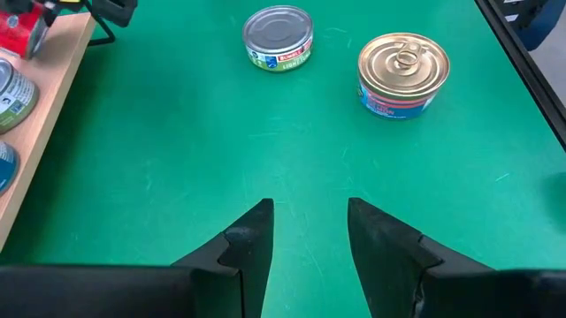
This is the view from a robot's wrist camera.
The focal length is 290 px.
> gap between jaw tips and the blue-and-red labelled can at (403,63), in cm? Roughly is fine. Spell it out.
twenty-three centimetres
